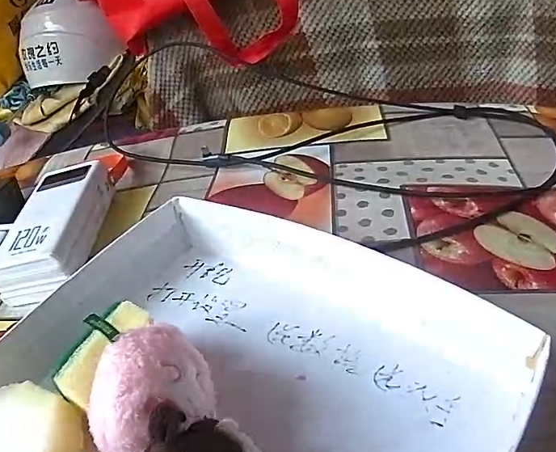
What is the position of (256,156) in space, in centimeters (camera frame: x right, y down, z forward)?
(-1.8, -6.3, 45.2)

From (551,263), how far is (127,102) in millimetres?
593

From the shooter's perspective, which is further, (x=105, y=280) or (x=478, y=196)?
(x=478, y=196)

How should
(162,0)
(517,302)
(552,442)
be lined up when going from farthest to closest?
(162,0) > (517,302) > (552,442)

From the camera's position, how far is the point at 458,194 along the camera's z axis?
0.355m

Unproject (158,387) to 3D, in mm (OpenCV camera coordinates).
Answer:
(-47, 64, 186)

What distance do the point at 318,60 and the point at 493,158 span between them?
26.8cm

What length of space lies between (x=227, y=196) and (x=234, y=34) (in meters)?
0.259

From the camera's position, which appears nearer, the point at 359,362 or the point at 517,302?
the point at 359,362

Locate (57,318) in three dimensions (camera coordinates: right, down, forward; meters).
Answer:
(-0.130, 0.052, 0.272)

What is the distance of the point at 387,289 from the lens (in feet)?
0.821

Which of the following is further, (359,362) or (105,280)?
(105,280)

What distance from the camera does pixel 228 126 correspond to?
1.670 feet

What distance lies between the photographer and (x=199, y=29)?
582 mm

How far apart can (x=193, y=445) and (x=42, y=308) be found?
144mm

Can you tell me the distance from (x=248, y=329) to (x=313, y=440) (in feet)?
0.263

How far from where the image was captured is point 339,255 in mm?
263

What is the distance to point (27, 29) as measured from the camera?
680mm

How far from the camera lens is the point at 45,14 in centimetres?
66.2

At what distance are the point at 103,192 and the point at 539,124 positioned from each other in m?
0.415

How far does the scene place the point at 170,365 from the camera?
197mm

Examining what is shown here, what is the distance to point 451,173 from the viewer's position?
1.280 feet

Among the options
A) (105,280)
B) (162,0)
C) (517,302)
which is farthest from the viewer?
(162,0)
